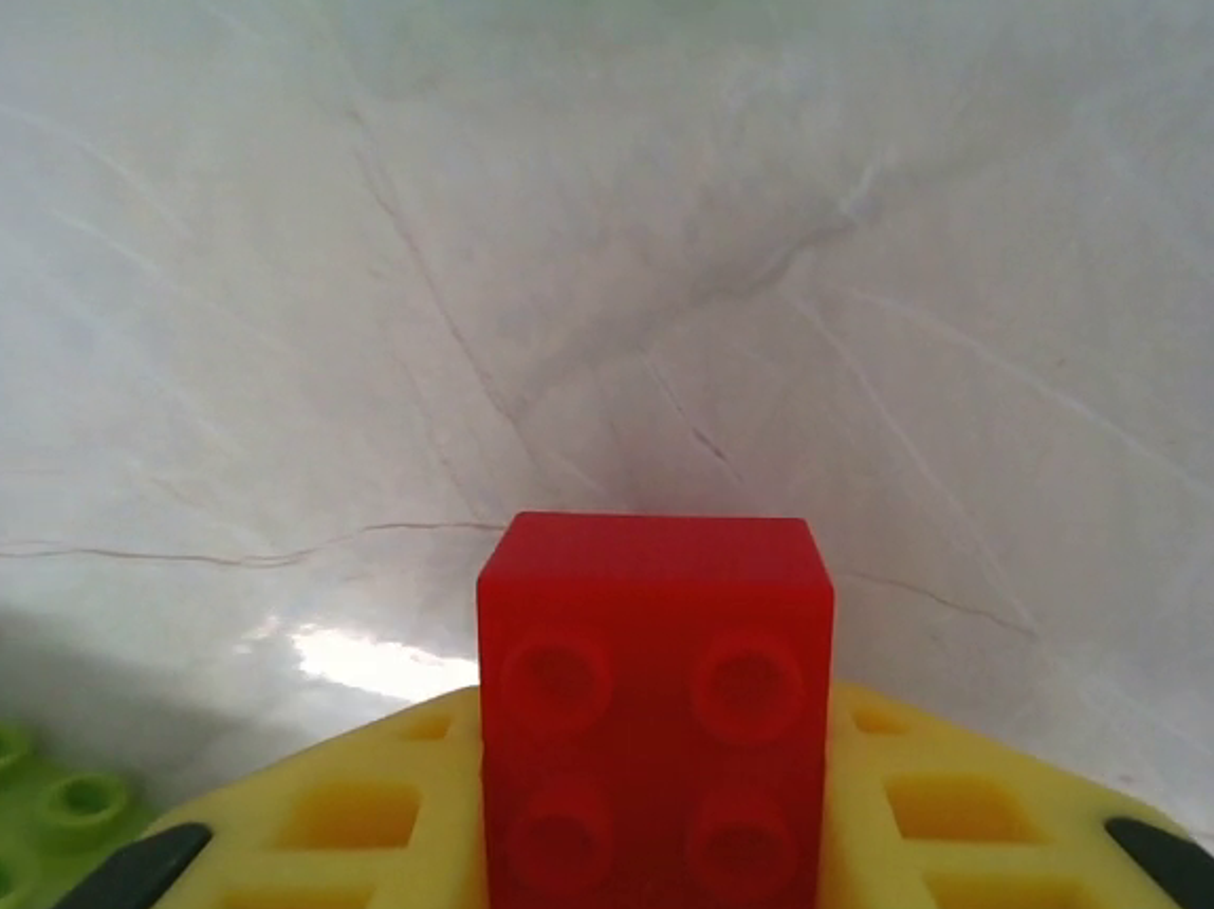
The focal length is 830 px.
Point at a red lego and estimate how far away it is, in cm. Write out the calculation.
Pixel: (654, 650)
Edge pixels: (483, 718), (825, 718)
Size in the image = 825 − 483 = 342 px
Actual size ≈ 2.9 cm
Depth = focal length × actual size / size in the image = 830 × 2.9 / 342 = 7.0 cm
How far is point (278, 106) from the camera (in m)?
0.10
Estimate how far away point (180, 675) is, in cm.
11.7
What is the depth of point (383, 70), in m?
0.10
